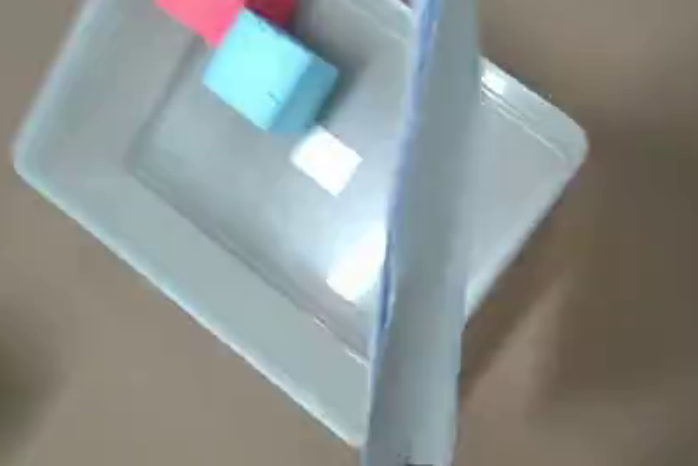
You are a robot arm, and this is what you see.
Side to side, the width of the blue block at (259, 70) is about 8 cm.
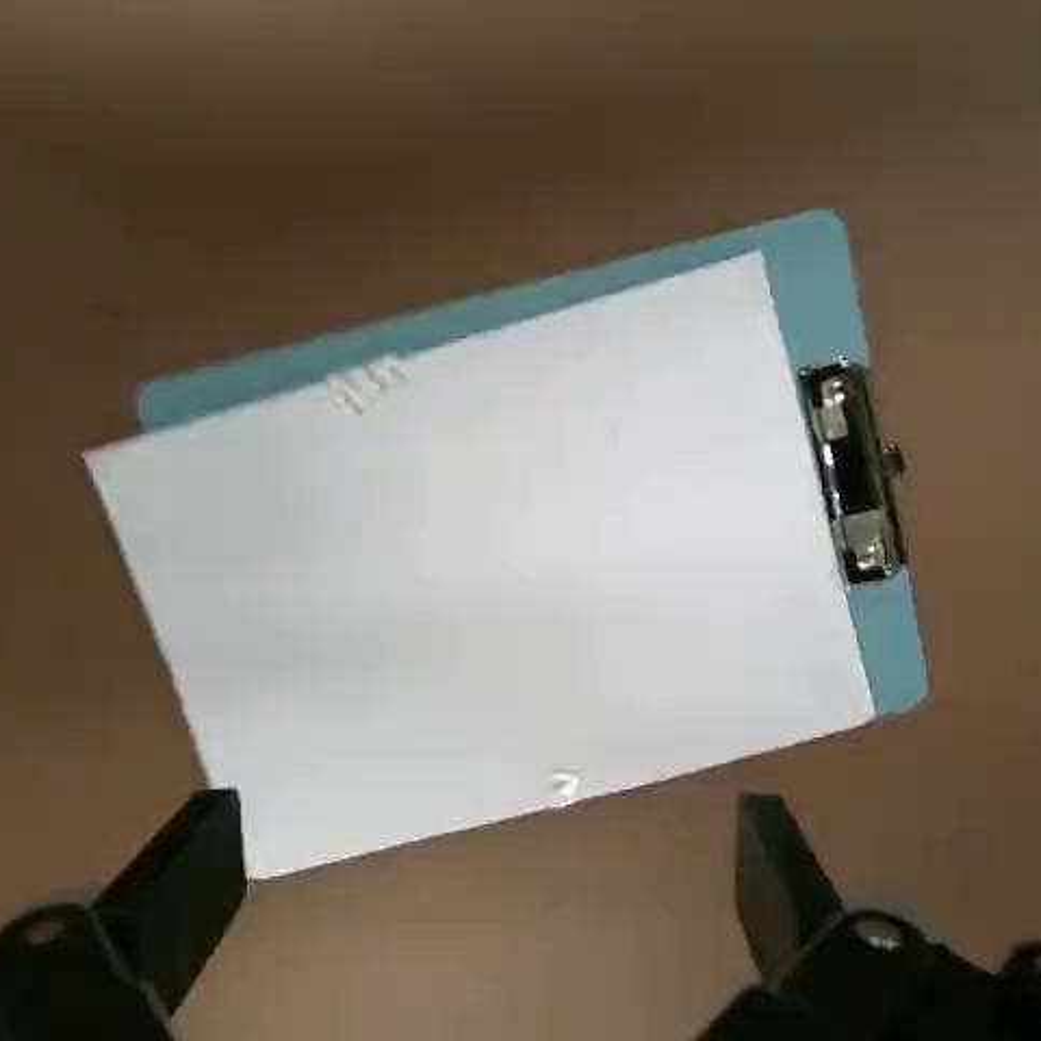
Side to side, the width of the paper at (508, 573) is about 21 cm.
